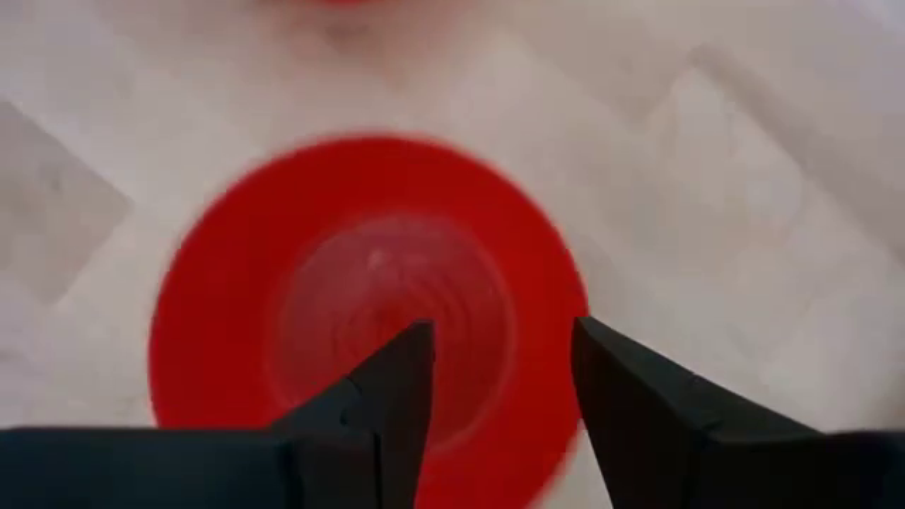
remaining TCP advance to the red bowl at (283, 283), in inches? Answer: 2 in
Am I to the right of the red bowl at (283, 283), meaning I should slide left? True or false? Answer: True
